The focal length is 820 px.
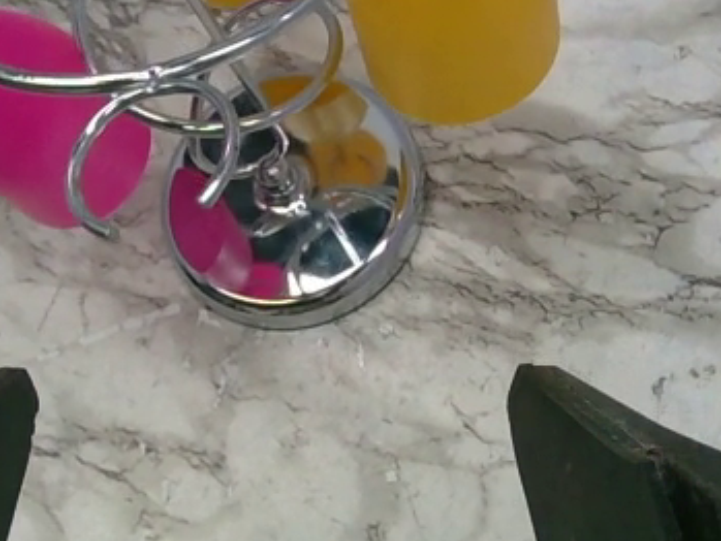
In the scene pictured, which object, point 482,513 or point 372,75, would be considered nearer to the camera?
point 372,75

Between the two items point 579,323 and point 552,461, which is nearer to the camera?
point 552,461

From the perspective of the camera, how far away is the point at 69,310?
1.506ft

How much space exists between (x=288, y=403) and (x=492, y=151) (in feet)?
0.560

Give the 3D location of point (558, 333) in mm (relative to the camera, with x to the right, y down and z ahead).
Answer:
(96, 31, 401)

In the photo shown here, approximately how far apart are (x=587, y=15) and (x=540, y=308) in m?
0.168

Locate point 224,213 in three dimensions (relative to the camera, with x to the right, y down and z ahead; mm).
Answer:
(-74, -30, 434)

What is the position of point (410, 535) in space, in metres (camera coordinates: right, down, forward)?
(0.023, 0.126, 0.385)

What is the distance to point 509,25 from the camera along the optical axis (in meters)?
0.294

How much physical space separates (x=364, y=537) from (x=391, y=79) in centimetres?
21.4

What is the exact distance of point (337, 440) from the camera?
40.6 cm

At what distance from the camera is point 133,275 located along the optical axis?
1.501 feet

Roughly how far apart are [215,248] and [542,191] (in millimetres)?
173

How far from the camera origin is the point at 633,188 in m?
0.417

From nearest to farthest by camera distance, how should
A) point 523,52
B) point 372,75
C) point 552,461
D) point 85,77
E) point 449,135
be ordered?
1. point 552,461
2. point 85,77
3. point 523,52
4. point 372,75
5. point 449,135

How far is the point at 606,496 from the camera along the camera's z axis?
0.107m

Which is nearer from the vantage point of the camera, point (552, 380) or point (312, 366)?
point (552, 380)

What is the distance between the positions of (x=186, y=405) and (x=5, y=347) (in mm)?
122

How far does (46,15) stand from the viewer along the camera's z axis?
1.748 ft

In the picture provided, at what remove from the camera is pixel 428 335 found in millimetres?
414

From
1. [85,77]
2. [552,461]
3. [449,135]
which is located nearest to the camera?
[552,461]

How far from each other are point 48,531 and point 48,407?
0.067 m

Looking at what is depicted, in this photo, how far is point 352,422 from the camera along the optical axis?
1.335ft
